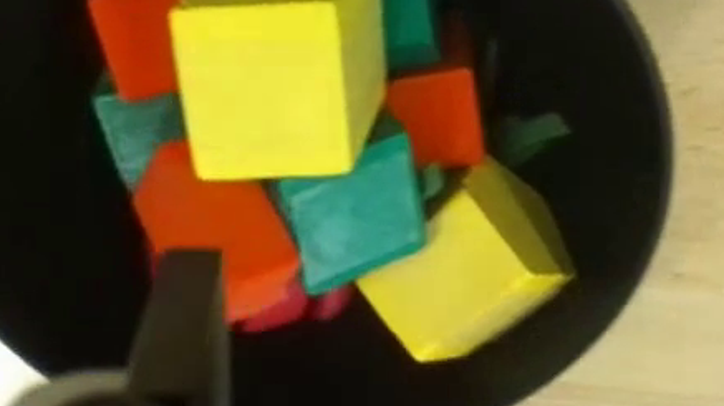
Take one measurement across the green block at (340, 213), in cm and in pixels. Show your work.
Actual size ≈ 3.0 cm
Opposite edges: (294, 236), (418, 177)
Size in pixels = √((418 - 294)² + (236 - 177)²) = 137 px
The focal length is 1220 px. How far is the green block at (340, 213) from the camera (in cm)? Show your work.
Distance from the camera = focal length · actual size / size in pixels = 1220 · 3.0 / 137 = 26.7 cm
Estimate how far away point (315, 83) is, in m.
0.233
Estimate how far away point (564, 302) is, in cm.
29.5
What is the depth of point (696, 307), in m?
0.374
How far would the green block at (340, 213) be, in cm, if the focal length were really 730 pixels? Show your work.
Distance from the camera = focal length · actual size / size in pixels = 730 · 3.0 / 137 = 16.0 cm
